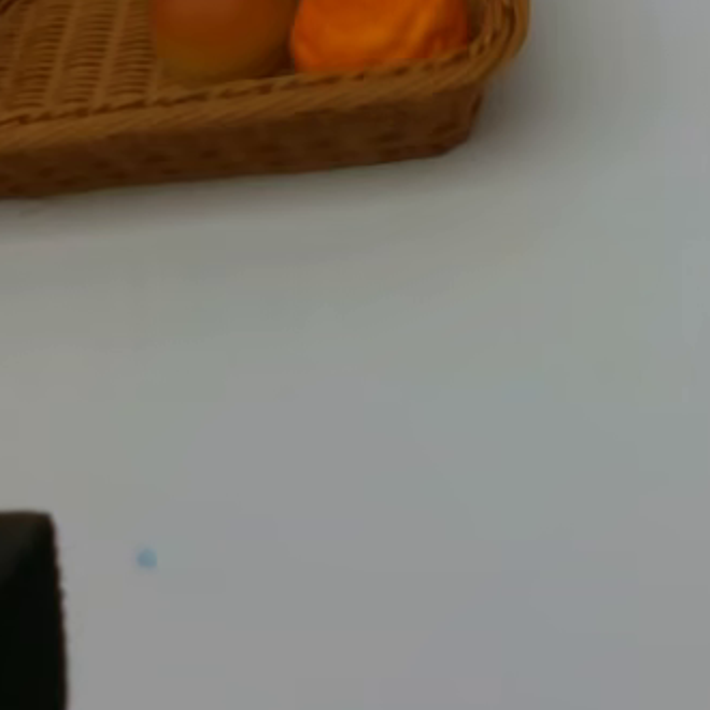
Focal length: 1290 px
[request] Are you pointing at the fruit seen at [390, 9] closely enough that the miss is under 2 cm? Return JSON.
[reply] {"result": false}
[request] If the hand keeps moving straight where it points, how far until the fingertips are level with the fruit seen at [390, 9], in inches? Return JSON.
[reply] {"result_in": 16.2}
